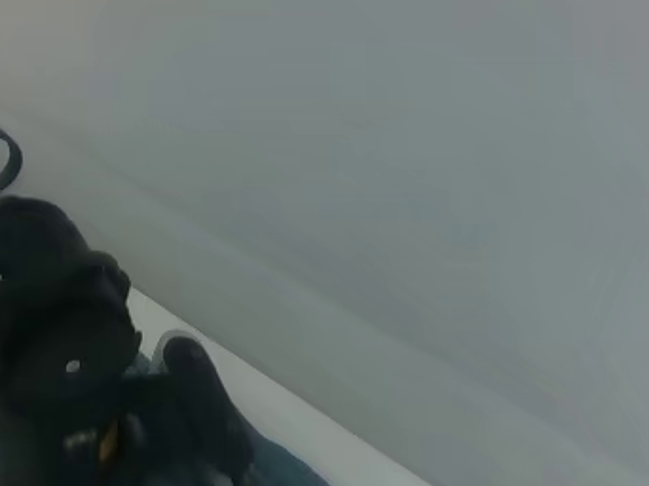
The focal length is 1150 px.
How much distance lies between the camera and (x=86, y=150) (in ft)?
2.796

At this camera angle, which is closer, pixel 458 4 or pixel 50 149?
pixel 458 4

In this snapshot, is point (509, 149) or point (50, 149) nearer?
point (509, 149)

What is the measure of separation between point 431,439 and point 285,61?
0.932 ft

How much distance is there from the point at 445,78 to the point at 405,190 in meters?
0.088

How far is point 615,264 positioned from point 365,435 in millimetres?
269

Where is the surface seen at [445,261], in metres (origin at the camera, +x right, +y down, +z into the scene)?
(0.073, 0.011, 0.696)

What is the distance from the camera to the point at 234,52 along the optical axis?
70.0 centimetres

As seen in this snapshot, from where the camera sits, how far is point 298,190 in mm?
739

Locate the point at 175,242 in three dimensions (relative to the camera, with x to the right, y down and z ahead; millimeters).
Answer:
(-109, -1, 847)

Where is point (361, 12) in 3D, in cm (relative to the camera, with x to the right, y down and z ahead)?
(2.0, -12.2, 62.5)

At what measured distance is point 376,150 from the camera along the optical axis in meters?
0.677

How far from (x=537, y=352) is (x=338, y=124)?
0.595ft

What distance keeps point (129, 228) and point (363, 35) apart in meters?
0.309

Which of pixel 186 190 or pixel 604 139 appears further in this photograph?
pixel 186 190

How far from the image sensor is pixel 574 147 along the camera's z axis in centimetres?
59.4

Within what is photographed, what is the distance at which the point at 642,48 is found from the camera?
540 millimetres

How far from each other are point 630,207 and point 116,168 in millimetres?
395

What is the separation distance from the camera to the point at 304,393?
847 millimetres

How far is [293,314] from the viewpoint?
2.650 ft

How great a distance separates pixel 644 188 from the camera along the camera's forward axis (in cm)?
58.3
